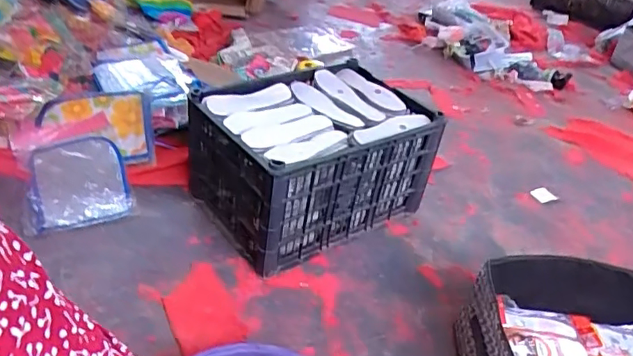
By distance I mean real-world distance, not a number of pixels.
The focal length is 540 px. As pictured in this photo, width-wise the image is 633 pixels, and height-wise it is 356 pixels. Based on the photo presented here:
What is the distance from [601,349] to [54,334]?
1.04 m

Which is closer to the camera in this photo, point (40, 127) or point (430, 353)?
point (430, 353)

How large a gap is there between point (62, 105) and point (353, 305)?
1.00 metres

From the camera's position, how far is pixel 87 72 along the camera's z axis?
1697 millimetres

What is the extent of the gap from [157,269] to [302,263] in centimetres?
31.7

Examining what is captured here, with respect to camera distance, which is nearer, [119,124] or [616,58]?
[119,124]

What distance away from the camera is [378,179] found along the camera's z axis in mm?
1218

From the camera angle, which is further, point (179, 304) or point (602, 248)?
point (602, 248)

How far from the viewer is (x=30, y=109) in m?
1.37

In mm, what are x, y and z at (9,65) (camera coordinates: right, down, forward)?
(-860, -317, 1500)

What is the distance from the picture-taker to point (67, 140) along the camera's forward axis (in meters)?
1.43

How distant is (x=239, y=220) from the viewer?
3.883 feet

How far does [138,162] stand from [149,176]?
5.8 cm

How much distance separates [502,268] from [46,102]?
1.22 metres

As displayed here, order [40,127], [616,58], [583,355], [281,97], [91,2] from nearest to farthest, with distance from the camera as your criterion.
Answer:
1. [583,355]
2. [281,97]
3. [40,127]
4. [91,2]
5. [616,58]

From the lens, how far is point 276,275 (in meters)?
1.15

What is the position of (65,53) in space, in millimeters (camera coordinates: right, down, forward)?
(-800, -397, 1705)

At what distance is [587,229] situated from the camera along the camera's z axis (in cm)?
147.8

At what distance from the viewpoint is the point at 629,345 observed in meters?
1.03

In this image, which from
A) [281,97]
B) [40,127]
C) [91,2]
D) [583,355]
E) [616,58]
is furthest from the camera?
[616,58]

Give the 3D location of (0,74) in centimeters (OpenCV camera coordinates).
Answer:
(-87.1, -28.5, 147.6)

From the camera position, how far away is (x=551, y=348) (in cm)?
99.4

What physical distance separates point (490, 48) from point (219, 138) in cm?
148.2
